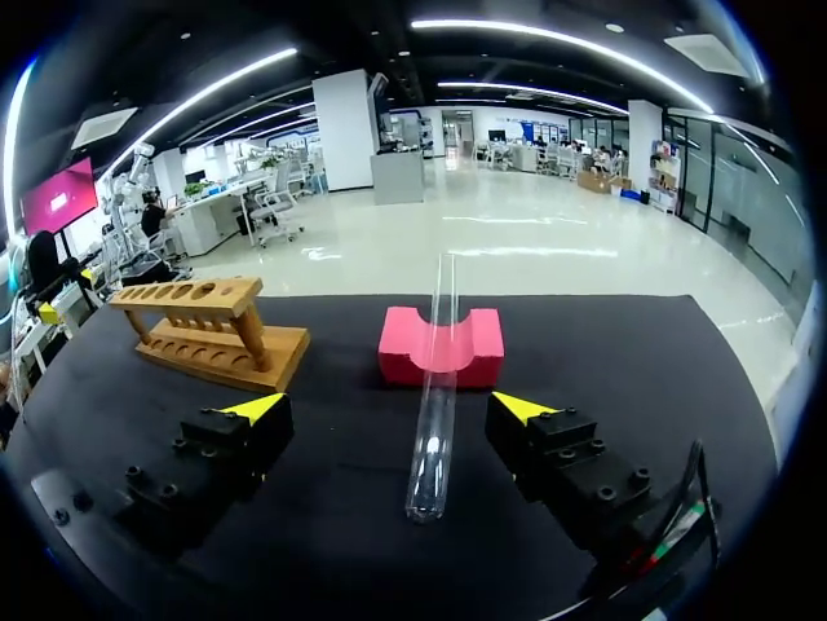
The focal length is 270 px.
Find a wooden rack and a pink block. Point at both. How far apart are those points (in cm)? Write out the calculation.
Wooden rack: pixel (211, 337), depth ≈ 23.1 cm
Pink block: pixel (474, 356), depth ≈ 16.1 cm
Difference in the image plane ≈ 23.7 cm
Depth difference = 23.1 - 16.1 = 7.0 cm
Straight-line distance = sqrt(difference in the image plane^2 + depth difference^2) = sqrt(23.7^2 + 7.0^2) = 24.7 cm
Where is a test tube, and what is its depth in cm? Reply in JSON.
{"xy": [434, 426], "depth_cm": 15.4}
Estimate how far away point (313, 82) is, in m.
3.558
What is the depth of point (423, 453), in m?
0.141
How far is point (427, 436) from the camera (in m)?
0.150
